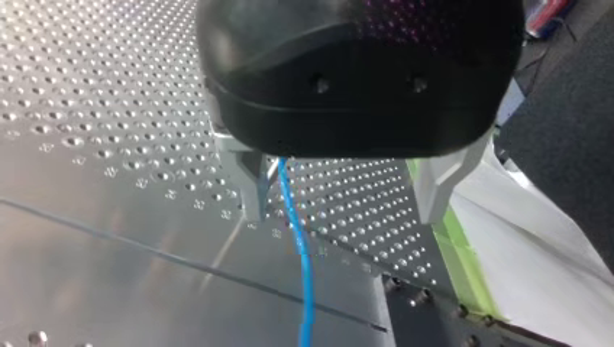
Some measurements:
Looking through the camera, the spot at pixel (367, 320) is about 30.5 cm away.
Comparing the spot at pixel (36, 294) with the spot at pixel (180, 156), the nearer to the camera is the spot at pixel (36, 294).
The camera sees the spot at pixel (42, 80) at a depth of 32.4 cm.
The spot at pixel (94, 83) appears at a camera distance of 35.4 cm.
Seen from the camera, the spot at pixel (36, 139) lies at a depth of 27.7 cm.
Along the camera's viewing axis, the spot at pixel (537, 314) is 43.7 cm out.
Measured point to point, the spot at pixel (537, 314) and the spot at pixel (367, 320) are 23.0 cm apart.
